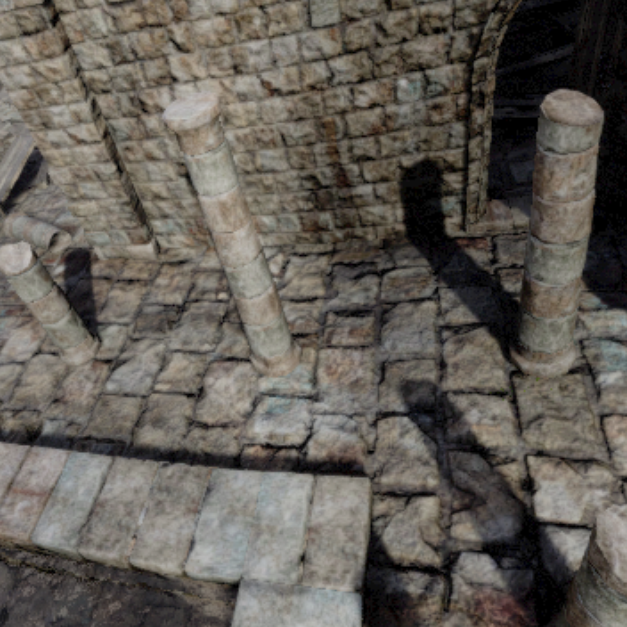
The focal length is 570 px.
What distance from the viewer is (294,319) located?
900cm

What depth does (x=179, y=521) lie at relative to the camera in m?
6.39

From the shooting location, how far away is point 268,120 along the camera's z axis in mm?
8774

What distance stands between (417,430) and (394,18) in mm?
5273

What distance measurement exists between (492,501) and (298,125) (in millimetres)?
5848

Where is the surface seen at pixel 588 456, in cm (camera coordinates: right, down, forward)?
(291, 155, 663)

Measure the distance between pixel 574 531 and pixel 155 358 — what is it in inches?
234

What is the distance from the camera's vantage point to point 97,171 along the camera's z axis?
371 inches

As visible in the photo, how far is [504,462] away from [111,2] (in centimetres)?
780

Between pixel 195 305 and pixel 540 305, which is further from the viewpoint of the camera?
pixel 195 305

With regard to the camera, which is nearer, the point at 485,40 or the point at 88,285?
the point at 485,40

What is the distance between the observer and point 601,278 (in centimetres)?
845

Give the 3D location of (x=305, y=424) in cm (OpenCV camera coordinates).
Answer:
(-14, 145, 749)

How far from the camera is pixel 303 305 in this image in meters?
9.22

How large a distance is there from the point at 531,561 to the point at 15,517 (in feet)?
19.3

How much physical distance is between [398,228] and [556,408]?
408 centimetres

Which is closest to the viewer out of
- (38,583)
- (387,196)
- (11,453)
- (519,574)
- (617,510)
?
(617,510)

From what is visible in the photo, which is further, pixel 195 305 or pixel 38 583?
pixel 195 305

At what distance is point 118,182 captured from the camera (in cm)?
955

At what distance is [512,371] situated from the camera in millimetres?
7570

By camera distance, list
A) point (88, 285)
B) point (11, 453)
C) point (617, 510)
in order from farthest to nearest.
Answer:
point (88, 285), point (11, 453), point (617, 510)

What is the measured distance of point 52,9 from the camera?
7711mm

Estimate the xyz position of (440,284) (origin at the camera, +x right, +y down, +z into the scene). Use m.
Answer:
(1.86, -0.44, 8.99)
